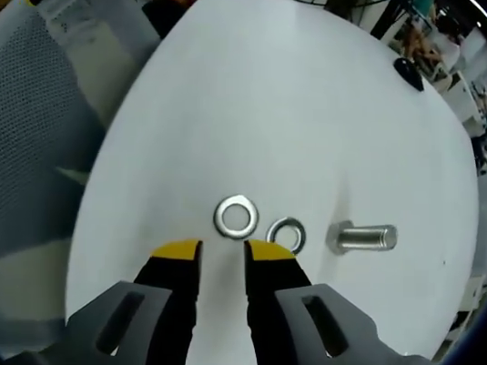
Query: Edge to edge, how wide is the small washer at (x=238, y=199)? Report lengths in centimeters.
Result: 3.5 cm
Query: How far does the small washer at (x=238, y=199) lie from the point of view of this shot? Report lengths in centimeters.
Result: 15.0 cm
